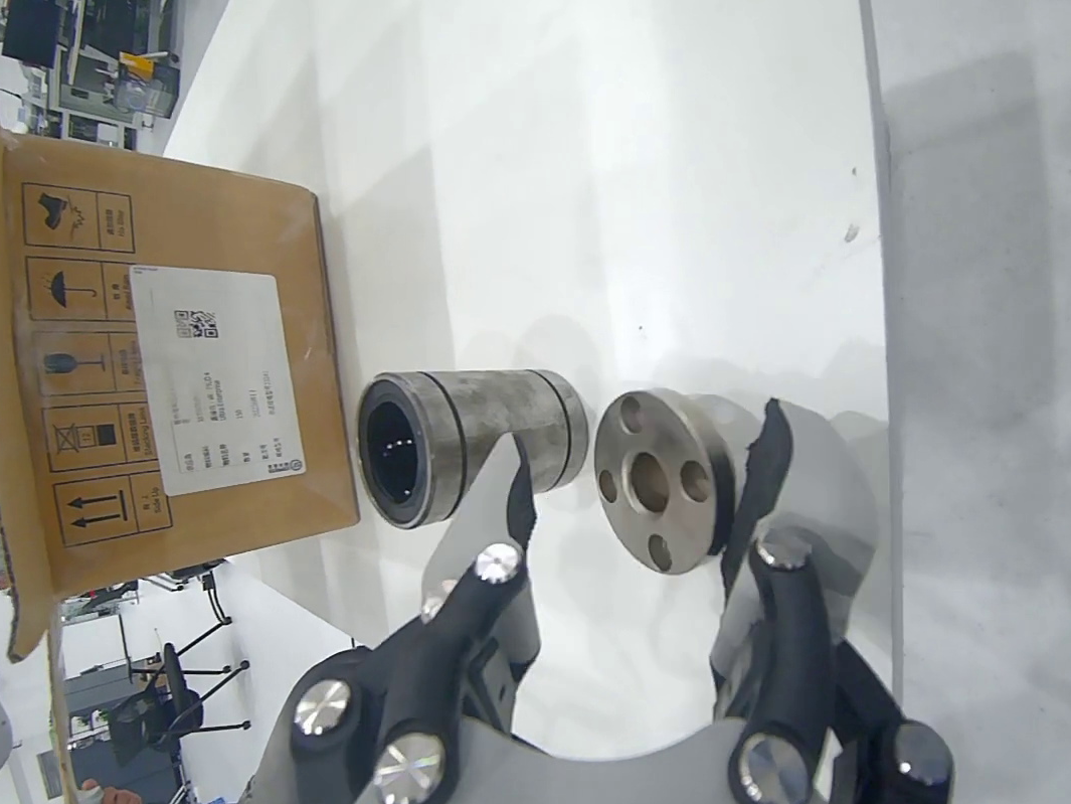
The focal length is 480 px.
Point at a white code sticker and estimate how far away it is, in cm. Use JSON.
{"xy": [216, 368], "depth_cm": 27.6}
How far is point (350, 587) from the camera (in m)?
0.368
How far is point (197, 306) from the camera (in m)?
0.270
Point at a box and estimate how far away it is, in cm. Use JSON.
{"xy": [172, 427], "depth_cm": 26.0}
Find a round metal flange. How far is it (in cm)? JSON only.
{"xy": [664, 468], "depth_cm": 13.4}
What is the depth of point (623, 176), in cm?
16.7
